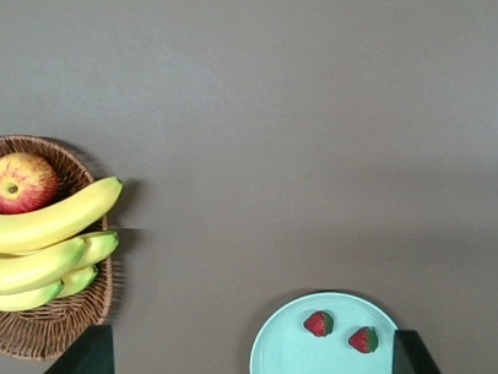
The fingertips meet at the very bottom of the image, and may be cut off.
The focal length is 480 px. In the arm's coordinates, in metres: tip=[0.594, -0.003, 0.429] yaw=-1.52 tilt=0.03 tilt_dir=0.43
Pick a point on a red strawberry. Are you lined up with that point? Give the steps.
Red strawberry: pixel (319, 324)
Going straight down, the gripper lands at: (279, 205)
Gap right in the image ≈ 0.047 m
Gap up in the image ≈ -0.144 m
Image right, in the arm's axes = (cos(yaw), sin(yaw)) = (cos(-1.52), sin(-1.52)) = (0.051, -0.999)
Image up, in the arm's axes = (-sin(yaw), cos(yaw)) = (0.999, 0.051)
Move = gap right × image right + gap up × image up = 0.047 × (0.051, -0.999) + (-0.144) × (0.999, 0.051) = (-0.141, -0.054) m
New position = tip + move = (0.594, -0.003) + (-0.141, -0.054) = (0.453, -0.057) m
Length of the move = √((-0.141)² + (-0.054)²) = 0.151 m
Lined up (within 0.02 m)? 0.151 ≥ 0.02, so no
